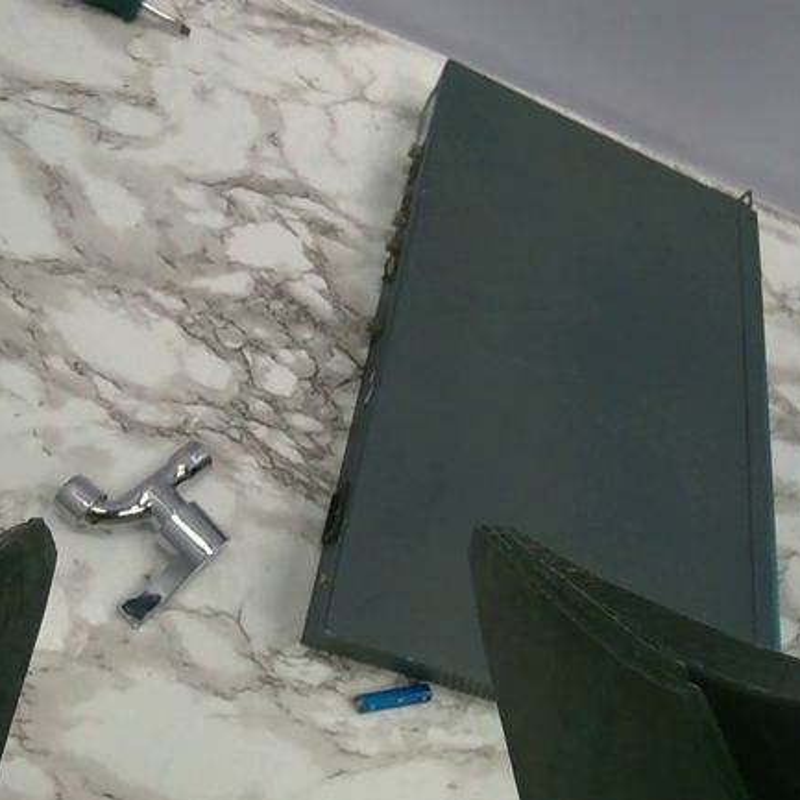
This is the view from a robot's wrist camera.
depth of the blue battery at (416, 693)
39.6 cm
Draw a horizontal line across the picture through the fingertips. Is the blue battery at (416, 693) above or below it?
below
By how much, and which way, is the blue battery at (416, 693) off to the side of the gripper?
7.2 cm to the right
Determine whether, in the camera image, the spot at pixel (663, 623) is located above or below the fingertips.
below
